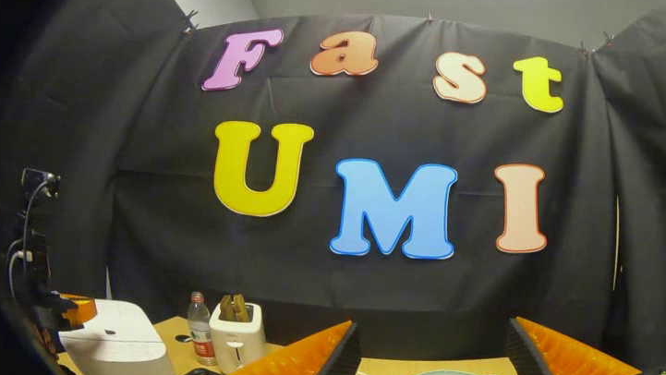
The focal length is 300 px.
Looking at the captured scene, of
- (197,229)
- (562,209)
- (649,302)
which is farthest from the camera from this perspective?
(197,229)

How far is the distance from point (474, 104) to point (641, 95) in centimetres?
64.7

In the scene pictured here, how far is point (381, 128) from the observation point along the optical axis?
0.887 m

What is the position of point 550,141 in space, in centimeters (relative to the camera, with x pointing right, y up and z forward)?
(70.3, 18.6, 77.8)

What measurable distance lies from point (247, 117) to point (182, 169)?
0.997ft

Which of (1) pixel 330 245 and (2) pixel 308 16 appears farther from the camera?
(2) pixel 308 16

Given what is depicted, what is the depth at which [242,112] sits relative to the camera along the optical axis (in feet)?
3.182

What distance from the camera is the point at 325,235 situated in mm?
829

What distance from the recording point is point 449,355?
673 mm

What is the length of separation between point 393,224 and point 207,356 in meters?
0.654

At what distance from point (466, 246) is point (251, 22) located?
1.299m

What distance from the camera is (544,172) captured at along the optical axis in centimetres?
75.4

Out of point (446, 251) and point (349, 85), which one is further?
point (349, 85)

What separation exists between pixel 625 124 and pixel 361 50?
1.021 m

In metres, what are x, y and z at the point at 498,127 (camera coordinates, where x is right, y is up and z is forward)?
(0.518, 0.228, 0.832)

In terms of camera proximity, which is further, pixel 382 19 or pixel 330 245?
pixel 382 19

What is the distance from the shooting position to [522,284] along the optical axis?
681 millimetres

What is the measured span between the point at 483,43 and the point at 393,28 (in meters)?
0.376

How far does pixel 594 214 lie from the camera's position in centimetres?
64.5

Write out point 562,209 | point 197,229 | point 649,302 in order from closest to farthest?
point 649,302 → point 562,209 → point 197,229

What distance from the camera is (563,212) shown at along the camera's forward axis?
69.5 cm

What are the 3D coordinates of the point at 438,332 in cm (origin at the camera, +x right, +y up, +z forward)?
(26.3, -46.3, 69.9)

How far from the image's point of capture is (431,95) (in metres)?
0.902
